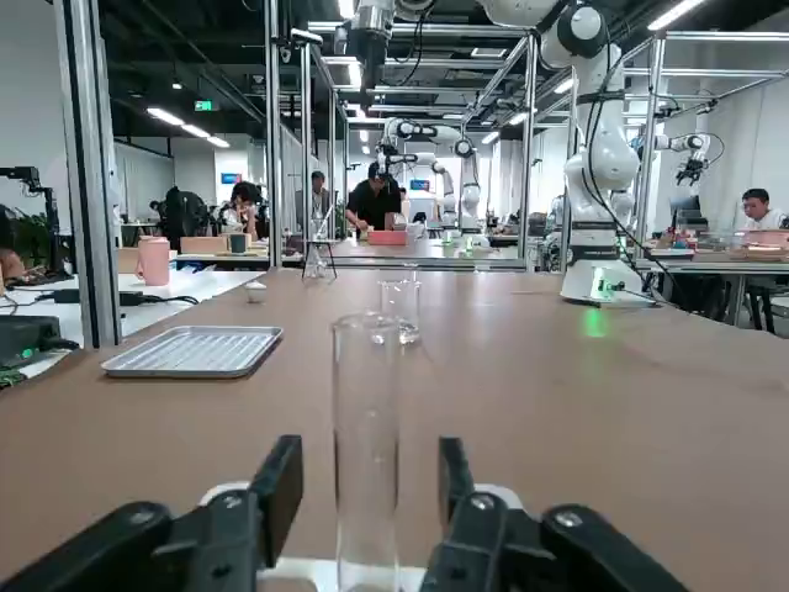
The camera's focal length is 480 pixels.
(1) I need the distance from the fingertips to the test tube at (366, 371). Tell me briefly.
Solution: Around 4.0 cm to the test tube at (366, 371).
